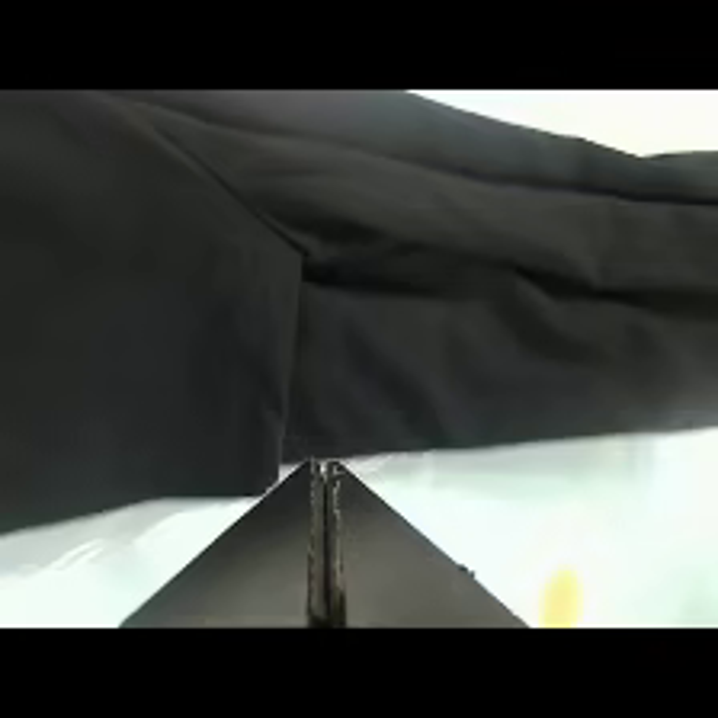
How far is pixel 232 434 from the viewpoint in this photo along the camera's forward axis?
0.30 metres

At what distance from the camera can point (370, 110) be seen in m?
0.35

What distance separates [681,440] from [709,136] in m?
0.21

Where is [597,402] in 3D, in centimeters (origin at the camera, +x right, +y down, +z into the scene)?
(14.5, 1.7, 42.5)

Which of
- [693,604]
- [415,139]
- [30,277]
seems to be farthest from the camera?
[693,604]

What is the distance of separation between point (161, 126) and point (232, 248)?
0.05 m

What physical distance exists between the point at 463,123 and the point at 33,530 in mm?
268

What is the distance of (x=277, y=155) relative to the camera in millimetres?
317

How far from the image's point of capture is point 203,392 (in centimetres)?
29.6

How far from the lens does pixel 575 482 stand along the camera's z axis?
1.425ft

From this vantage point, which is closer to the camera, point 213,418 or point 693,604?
point 213,418

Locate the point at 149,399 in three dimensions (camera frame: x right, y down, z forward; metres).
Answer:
(-0.068, 0.010, 0.284)

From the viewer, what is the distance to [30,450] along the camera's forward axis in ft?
0.85

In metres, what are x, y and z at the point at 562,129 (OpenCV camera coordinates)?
(0.127, -0.134, 0.427)

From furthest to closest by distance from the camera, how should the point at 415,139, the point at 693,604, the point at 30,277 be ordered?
1. the point at 693,604
2. the point at 415,139
3. the point at 30,277

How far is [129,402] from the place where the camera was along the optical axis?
280 millimetres

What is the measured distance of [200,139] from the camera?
0.30 metres

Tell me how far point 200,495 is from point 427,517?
122mm

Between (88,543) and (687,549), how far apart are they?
0.40 metres

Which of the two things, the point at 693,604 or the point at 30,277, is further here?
the point at 693,604

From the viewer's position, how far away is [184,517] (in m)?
0.29

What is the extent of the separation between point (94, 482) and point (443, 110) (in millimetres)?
236

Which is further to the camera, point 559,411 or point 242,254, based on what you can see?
point 559,411
